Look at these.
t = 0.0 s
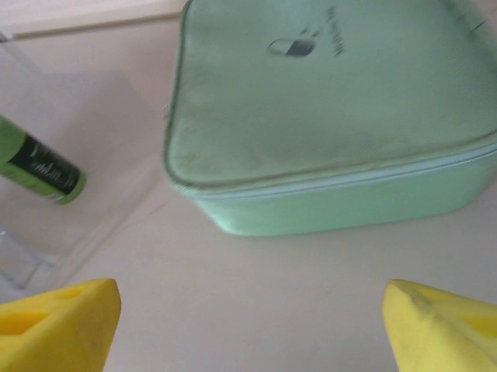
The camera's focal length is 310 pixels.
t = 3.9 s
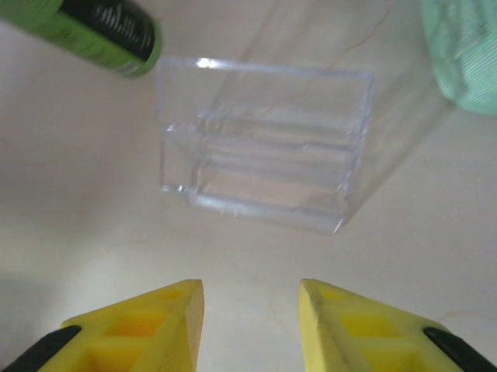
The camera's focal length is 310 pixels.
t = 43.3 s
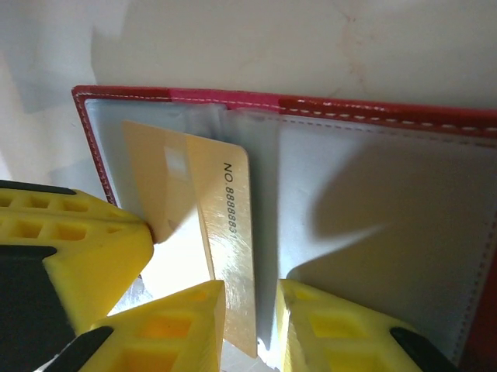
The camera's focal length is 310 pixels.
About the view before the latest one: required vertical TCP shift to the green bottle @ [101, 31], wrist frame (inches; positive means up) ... 2.9
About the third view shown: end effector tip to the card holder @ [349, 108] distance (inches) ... 2.4
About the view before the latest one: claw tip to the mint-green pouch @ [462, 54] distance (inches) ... 5.5
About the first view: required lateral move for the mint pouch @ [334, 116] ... right
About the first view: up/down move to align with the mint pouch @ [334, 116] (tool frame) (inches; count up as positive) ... 1.0
